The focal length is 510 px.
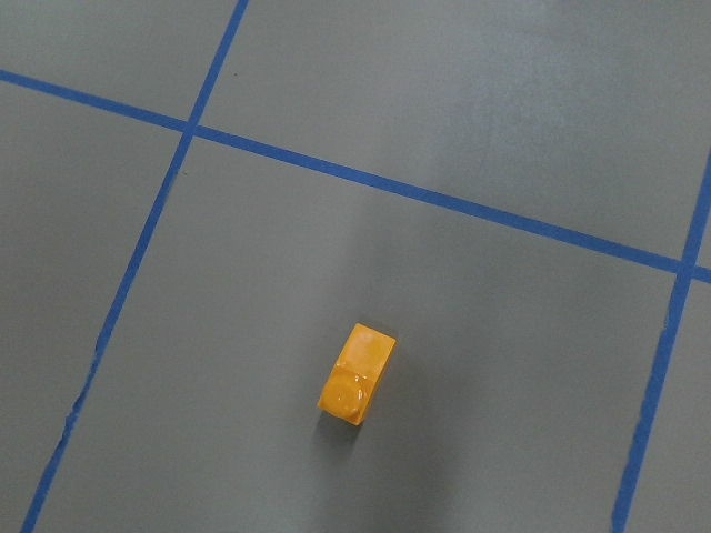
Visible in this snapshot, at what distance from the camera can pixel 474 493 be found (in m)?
0.355

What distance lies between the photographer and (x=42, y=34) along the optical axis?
0.472m

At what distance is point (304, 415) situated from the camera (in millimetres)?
380

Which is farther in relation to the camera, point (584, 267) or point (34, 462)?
point (34, 462)

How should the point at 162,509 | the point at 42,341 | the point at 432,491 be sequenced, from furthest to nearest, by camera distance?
the point at 42,341 → the point at 162,509 → the point at 432,491

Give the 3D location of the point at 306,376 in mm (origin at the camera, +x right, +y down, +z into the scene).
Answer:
(-38, 84, 385)

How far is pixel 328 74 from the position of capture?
1.395ft

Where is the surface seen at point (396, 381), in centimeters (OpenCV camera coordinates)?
(2.9, 8.5, 37.5)

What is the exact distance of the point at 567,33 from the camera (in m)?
0.404

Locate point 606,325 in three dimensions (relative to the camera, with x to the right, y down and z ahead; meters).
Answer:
(0.176, 0.043, 0.362)

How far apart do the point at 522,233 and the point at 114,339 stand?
0.328 metres

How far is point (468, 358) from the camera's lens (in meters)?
0.371

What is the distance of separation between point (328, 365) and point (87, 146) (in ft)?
0.932

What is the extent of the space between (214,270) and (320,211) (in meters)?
0.096

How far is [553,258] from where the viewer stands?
37.5cm

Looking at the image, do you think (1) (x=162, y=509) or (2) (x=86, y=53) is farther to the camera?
(2) (x=86, y=53)

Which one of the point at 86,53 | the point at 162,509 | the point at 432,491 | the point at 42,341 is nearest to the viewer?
the point at 432,491

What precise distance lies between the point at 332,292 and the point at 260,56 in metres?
0.214

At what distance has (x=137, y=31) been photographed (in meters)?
0.458

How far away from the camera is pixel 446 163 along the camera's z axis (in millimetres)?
399

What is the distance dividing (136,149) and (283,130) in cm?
12.9

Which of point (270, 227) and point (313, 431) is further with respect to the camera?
point (270, 227)

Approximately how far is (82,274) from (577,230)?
0.392 meters
